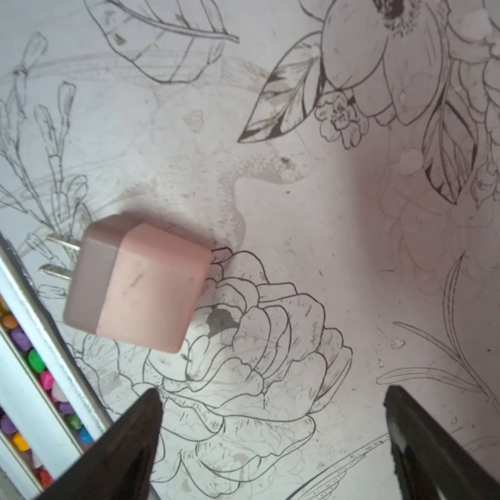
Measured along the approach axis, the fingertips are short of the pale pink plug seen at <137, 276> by 1 inch.
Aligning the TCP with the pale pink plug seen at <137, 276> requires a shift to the left.
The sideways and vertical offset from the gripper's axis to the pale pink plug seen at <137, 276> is 0.052 m to the left and 0.032 m up.
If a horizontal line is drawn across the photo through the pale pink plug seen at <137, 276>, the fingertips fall below it.
